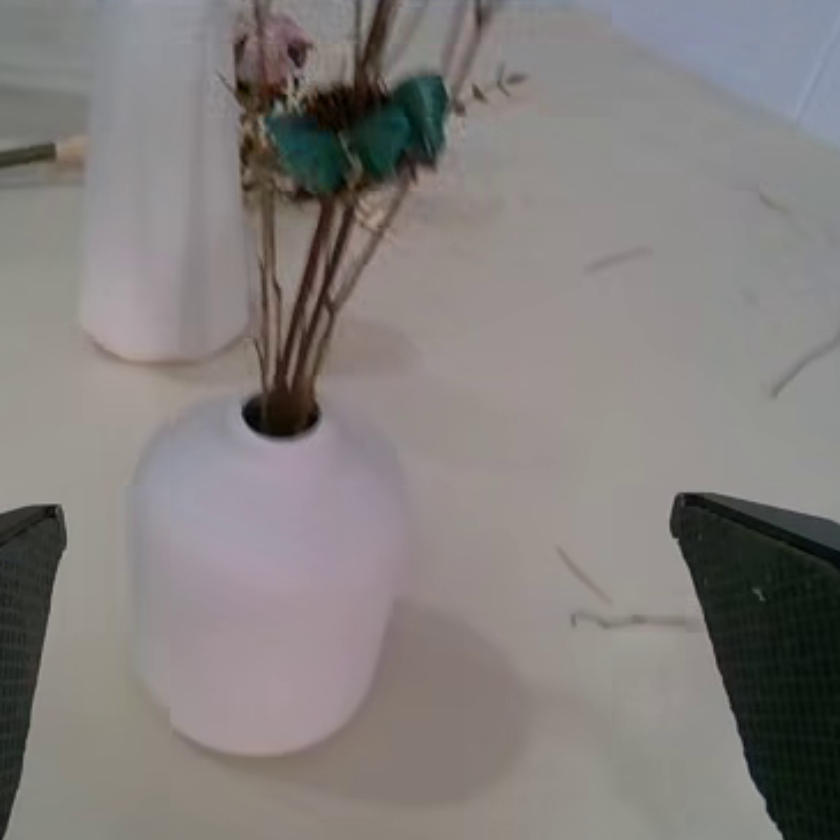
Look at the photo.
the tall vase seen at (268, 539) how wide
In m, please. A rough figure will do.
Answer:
0.07
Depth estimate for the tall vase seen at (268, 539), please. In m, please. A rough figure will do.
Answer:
0.21
